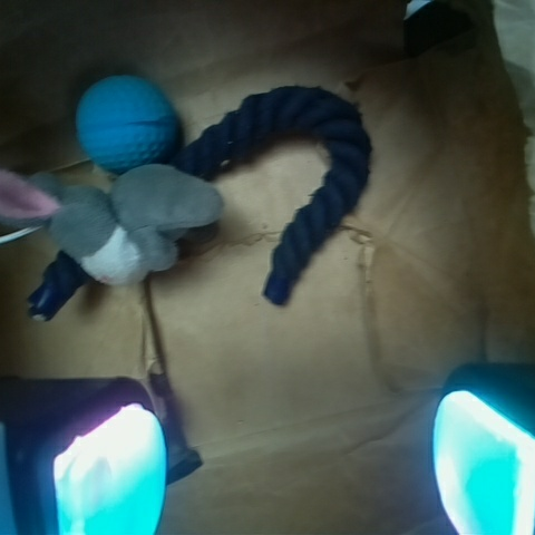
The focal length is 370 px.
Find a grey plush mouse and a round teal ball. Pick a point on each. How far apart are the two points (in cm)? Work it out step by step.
Grey plush mouse: at (122, 219), depth ≈ 12.8 cm
Round teal ball: at (127, 120), depth ≈ 14.0 cm
Gap across the image ≈ 4.0 cm
Depth gap = 14.0 - 12.8 = 1.2 cm
Distance = √(gap across the image² + depth gap²) = √(4.0² + 1.2²) = 4.2 cm
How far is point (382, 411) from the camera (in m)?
0.174
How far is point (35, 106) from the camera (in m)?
0.157
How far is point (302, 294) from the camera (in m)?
0.177
